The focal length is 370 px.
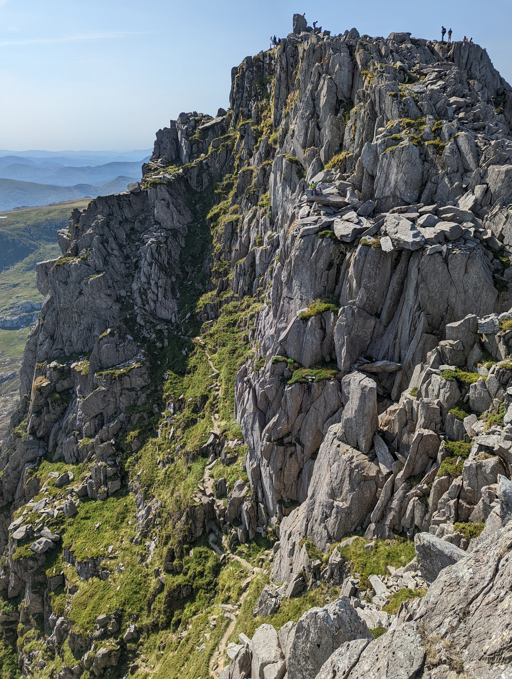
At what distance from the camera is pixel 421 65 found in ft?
172

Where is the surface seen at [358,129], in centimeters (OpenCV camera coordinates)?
(1301, -2664, 4631)

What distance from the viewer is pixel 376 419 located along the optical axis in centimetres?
3020

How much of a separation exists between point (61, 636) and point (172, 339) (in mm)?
48234

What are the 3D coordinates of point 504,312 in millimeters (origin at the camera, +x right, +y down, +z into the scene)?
(18685, -2020, 27516)

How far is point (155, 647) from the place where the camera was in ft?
132

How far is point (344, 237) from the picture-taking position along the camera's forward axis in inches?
1501

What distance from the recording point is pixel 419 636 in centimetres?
1287

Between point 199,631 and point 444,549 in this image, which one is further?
point 199,631

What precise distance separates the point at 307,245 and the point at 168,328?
44.3 meters

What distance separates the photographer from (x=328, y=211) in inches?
1671

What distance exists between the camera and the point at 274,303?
5034 cm

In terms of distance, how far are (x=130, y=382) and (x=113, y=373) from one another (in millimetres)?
4265

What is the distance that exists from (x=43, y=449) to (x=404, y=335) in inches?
3004

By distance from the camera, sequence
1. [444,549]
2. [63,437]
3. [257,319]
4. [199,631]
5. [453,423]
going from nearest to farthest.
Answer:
[444,549] < [453,423] < [199,631] < [257,319] < [63,437]

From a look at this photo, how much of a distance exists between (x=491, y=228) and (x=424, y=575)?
29.1 m

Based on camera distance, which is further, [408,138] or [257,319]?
[257,319]

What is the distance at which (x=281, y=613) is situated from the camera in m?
27.7

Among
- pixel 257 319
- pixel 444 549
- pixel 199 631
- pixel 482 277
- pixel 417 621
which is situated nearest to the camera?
pixel 417 621

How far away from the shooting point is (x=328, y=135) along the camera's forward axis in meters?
52.3

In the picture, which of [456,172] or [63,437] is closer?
[456,172]

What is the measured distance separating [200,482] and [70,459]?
34.6 meters

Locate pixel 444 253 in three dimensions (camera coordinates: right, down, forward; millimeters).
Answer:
(16213, -7381, 31469)
